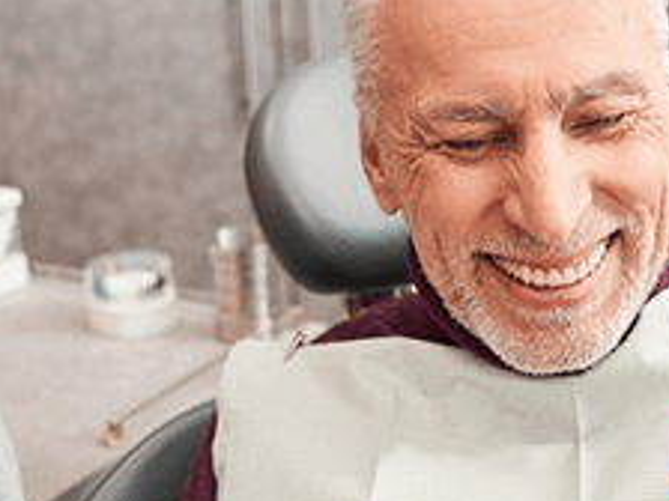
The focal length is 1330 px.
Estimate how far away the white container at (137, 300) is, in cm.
269.7
